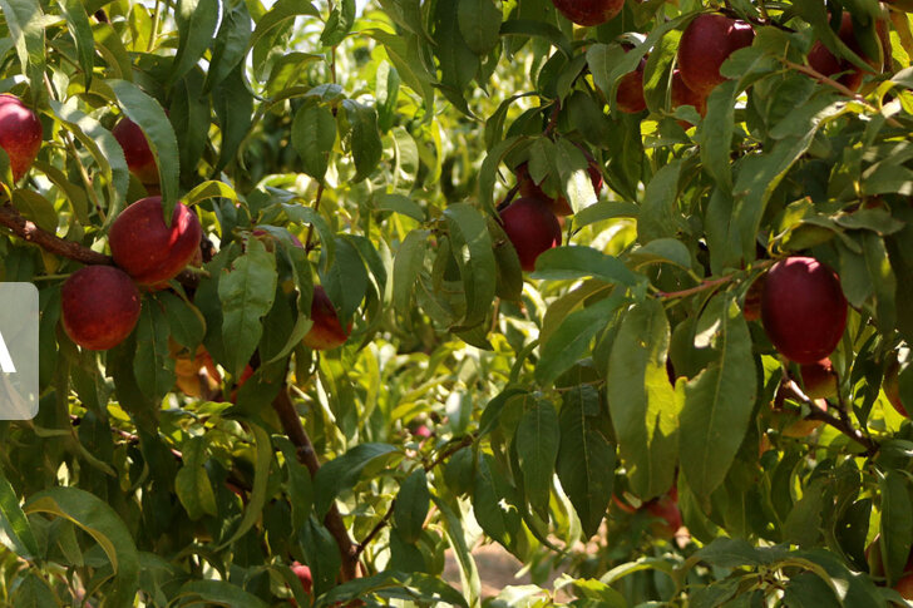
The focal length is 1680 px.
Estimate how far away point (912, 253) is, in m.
1.071
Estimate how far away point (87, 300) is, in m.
1.319
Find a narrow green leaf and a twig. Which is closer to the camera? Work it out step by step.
Narrow green leaf: pixel (719, 404), depth ≈ 100.9 cm
Twig: pixel (312, 466), depth ≈ 162.5 cm
Compare the depths: 100.9 < 162.5
Closer: narrow green leaf
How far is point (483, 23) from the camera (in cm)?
141.3
